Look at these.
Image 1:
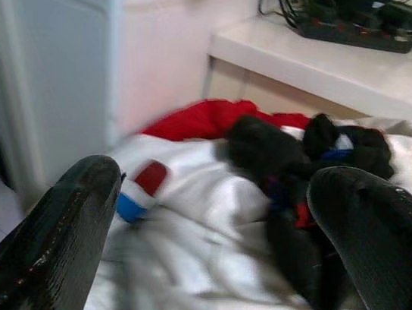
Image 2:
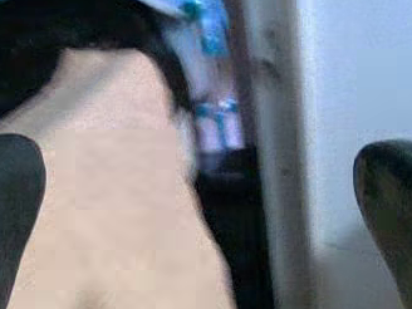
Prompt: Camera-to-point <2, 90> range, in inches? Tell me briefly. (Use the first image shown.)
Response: It's about 15 inches away.

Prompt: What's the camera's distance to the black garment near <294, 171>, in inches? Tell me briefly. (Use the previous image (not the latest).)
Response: It's 8 inches away.

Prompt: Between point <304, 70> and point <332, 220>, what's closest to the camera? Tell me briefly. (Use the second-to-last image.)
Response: Point <332, 220> is in front.

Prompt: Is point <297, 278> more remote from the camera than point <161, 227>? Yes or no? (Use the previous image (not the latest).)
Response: No

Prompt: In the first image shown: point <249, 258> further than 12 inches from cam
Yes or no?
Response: No

